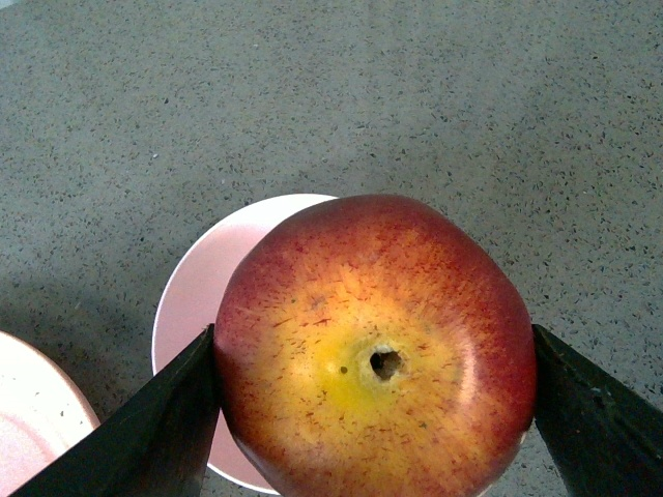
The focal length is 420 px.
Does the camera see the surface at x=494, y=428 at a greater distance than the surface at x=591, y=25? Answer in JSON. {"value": false}
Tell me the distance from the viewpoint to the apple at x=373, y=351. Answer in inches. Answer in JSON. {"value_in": 3.0}
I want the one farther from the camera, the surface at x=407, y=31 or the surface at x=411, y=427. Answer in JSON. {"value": "surface at x=407, y=31"}
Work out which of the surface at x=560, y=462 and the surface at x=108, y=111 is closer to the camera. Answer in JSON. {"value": "surface at x=560, y=462"}
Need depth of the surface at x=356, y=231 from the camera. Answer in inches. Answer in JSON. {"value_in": 3.2}
